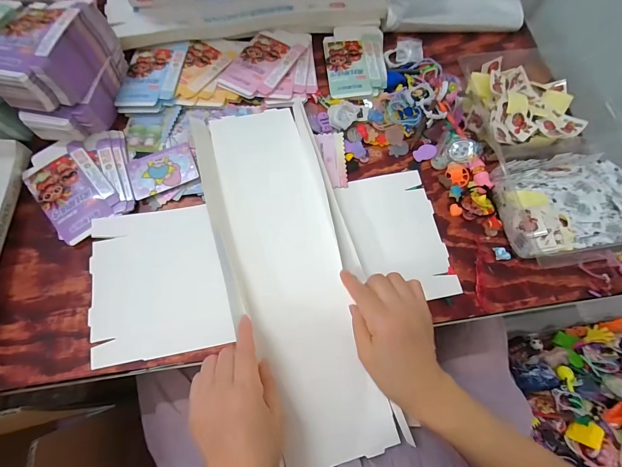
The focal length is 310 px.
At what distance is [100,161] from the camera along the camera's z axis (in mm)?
427

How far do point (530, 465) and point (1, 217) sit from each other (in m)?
0.630

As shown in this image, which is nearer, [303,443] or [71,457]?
[303,443]

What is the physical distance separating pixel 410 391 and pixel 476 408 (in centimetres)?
6.6

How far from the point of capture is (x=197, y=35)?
50.2 cm

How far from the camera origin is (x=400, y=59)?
0.524m

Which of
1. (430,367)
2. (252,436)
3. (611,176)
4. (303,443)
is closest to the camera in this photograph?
(252,436)

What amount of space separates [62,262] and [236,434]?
31.5cm

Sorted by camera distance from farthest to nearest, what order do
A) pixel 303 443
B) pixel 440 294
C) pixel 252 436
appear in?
pixel 440 294 → pixel 303 443 → pixel 252 436

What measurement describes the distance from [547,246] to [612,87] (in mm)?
844

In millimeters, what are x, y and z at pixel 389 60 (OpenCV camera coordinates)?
(129, -287, 513)

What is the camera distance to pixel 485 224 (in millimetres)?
434

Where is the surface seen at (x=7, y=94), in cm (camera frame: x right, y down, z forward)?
(-37.1, -17.0, 37.9)

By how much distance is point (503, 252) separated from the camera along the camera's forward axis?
1.346 ft

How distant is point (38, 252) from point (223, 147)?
27.3 cm

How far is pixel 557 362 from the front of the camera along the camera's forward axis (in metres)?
0.574

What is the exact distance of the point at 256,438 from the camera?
262mm

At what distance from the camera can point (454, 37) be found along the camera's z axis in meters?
0.544

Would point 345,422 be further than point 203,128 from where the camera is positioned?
No

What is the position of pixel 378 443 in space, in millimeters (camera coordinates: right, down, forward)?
(73, 227, 335)

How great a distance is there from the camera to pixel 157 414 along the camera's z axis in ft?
1.405

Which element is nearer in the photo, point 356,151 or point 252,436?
point 252,436

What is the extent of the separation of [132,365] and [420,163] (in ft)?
1.510
